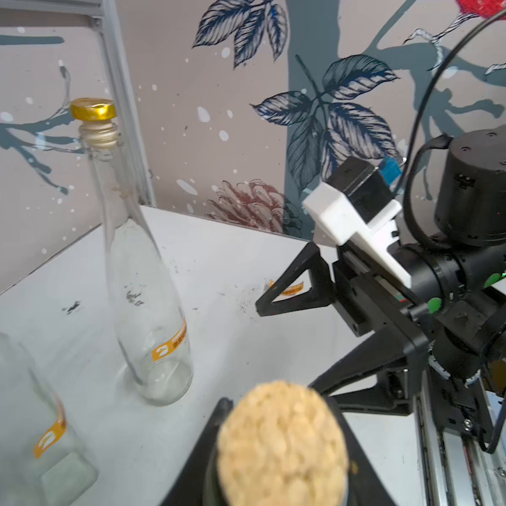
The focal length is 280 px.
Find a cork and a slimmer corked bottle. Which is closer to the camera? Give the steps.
Cork: at (283, 459), depth ≈ 6.4 cm
Slimmer corked bottle: at (148, 315), depth ≈ 29.3 cm
Depths: 6.4 < 29.3
Closer to the camera: cork
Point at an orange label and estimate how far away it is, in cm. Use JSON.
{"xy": [162, 350], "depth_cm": 31.4}
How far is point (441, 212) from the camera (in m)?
0.226
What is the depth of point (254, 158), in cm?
67.6
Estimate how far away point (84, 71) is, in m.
0.617
